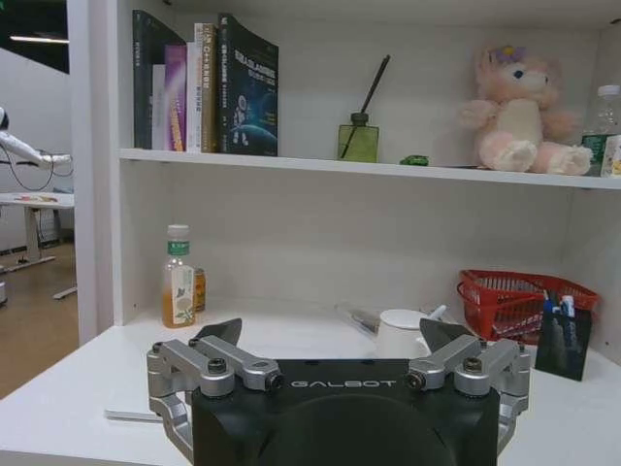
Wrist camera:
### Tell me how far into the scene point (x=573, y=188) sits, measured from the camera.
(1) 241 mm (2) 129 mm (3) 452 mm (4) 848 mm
(4) 848 mm

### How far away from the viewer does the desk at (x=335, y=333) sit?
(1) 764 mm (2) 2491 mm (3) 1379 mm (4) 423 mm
(1) 764 mm

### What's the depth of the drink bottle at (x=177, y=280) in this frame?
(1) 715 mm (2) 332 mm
(1) 715 mm

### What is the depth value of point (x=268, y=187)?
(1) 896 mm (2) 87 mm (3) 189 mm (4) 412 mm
(1) 896 mm

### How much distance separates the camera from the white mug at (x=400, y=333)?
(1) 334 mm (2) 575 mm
(2) 575 mm

